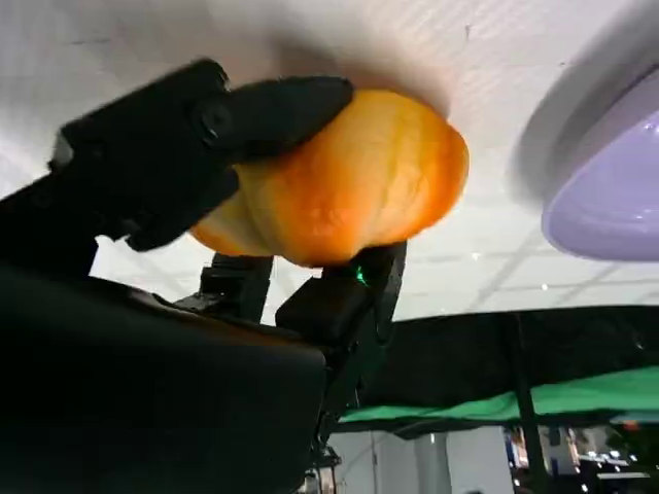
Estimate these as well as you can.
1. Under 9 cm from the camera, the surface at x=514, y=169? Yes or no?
No
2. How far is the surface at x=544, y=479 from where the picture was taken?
62.4 cm
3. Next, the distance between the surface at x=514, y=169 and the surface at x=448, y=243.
8.3 cm
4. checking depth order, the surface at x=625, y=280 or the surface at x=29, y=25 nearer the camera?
The surface at x=29, y=25
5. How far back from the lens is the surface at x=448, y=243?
26.0 cm
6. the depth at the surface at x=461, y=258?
28.6 cm
